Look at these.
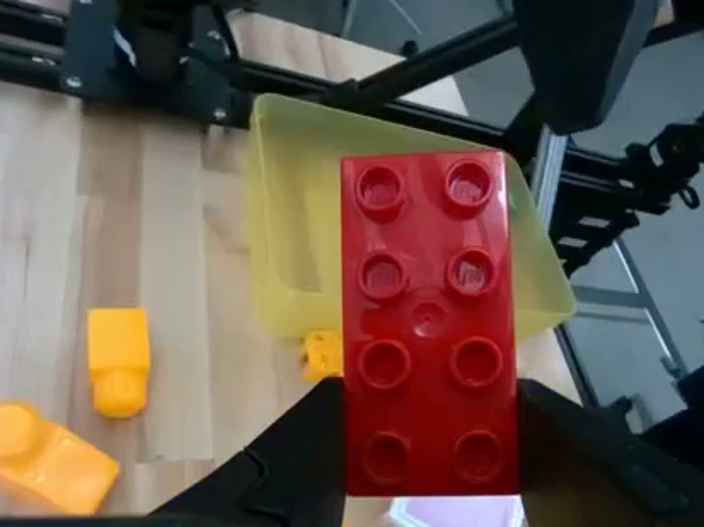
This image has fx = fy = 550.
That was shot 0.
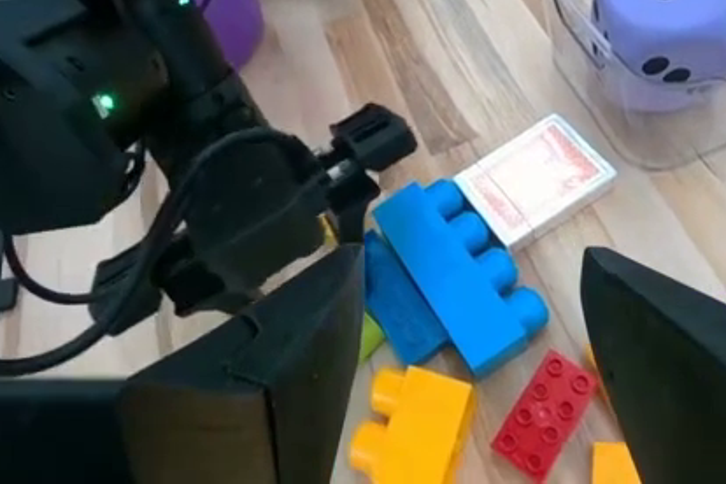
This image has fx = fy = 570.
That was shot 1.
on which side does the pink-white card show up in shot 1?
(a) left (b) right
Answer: (b) right
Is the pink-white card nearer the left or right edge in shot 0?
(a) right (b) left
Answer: (a) right
